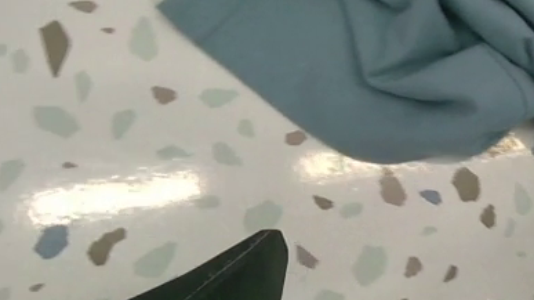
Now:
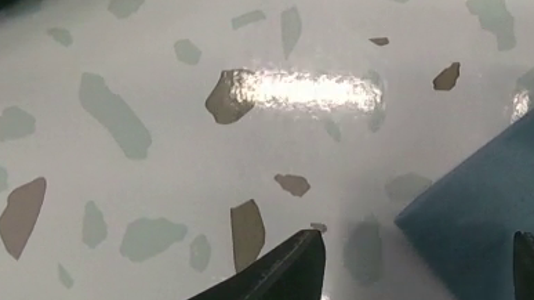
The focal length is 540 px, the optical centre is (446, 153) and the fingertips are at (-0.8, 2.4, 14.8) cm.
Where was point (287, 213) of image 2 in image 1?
[83, 25]
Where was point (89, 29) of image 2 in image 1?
out of view
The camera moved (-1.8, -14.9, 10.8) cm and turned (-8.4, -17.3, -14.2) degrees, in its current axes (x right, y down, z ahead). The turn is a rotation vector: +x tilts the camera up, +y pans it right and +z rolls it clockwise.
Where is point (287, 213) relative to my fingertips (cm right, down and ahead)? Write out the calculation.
Match in image 1: (83, 25)
Lens distortion: small
Corrected for the turn = (83, 25) rotated by (8.4, 17.3, 14.2) degrees = (318, -100)
Disparity in y = -100 - 213 = -313 px
Pixels from centre = -100 - 153 = -253 px
Depth = (focal length × move down - pixels from centre × move ahead) / disparity = (540 × (-14.9) - (-253) × 10.8) / (-313) = (-8046 - (-2732.4)) / (-313) = -5313.6 / (-313) = 17.0 cm
Right of the camera = (x - centre x) × depth / focal length = (287 - 446) × 17.0 / 540 = -5.0 cm
Down from the camera = (y - centre y) × depth / focal length = (213 - 153) × 17.0 / 540 = 1.9 cm
From the fingertips = (right, down, depth) - fingertips = (-5.0, 1.9, 17.0) - (-0.8, 2.4, 14.8) = (-4.2, -0.5, 2.2) cm
Would the fingertips close on that exact spot? no
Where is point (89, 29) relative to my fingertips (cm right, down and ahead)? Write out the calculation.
Match in image 1: out of view, so can't triangulate
Estimated depth ≈ 16.7 cm
Right of the camera ≈ -11.2 cm
Down from the camera ≈ -3.9 cm
From the fingertips = (right, down, depth) - fingertips = (-11.2, -3.9, 16.7) - (-0.8, 2.4, 14.8) = (-10.4, -6.3, 1.9) cm
Would the fingertips close on that exact spot? no
